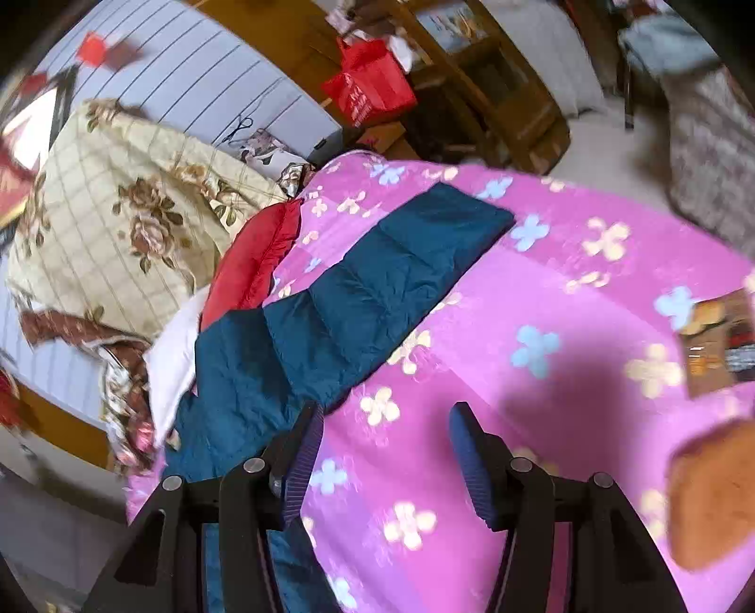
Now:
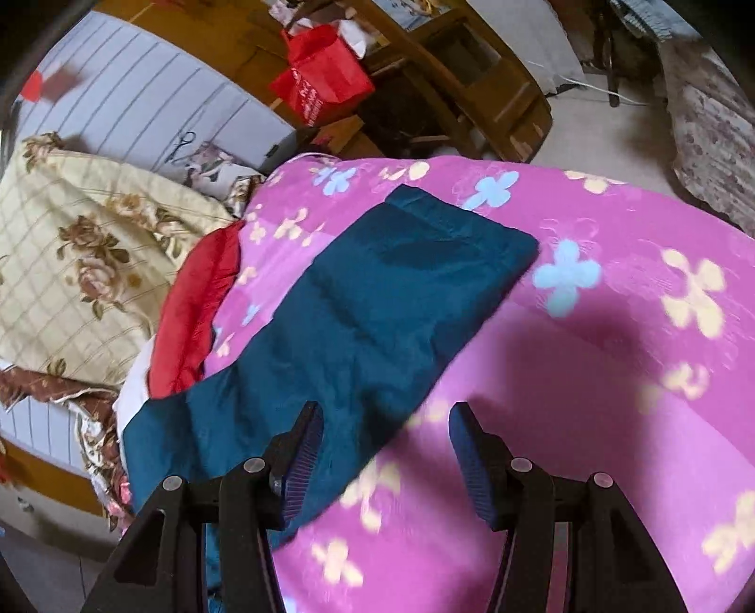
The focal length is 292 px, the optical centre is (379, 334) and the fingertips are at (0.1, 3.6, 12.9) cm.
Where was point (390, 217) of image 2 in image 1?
[431, 200]
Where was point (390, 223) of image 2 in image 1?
[431, 203]
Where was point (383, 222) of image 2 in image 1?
[427, 203]
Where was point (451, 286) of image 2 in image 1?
[465, 232]
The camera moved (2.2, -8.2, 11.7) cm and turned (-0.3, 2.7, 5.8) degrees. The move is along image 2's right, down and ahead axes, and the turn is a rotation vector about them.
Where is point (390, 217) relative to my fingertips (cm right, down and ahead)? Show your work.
Same point in image 1: (431, 200)
Lens distortion: too large to triangulate
Estimated depth ~ 21.8 cm
Right of the camera ~ 0.9 cm
Down from the camera ~ -9.3 cm
From the fingertips = (right, down, depth) - fingertips = (0.9, -9.3, 21.8) - (0.1, 3.6, 12.9) = (0.8, -12.9, 8.9) cm
Between the fingers? no
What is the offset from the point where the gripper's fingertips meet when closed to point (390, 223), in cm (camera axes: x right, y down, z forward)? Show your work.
Same point in image 1: (431, 203)
Lens distortion: too large to triangulate
Estimated depth ~ 21.4 cm
Right of the camera ~ 0.8 cm
Down from the camera ~ -8.6 cm
From the fingertips = (right, down, depth) - fingertips = (0.8, -8.6, 21.4) - (0.1, 3.6, 12.9) = (0.7, -12.2, 8.5) cm
Between the fingers? no
